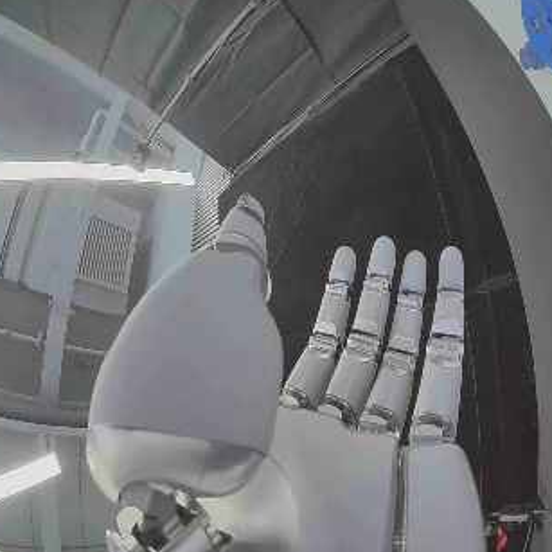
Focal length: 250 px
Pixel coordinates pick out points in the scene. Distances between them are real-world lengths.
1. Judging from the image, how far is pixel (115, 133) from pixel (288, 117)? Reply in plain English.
It comes to 188.8 cm.
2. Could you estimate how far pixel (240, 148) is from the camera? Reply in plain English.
136.2 cm, roughly.
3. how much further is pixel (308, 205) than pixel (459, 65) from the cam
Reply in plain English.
Roughly 66.9 cm.
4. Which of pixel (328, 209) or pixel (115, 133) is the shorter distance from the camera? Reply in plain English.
The nearer one is pixel (328, 209).
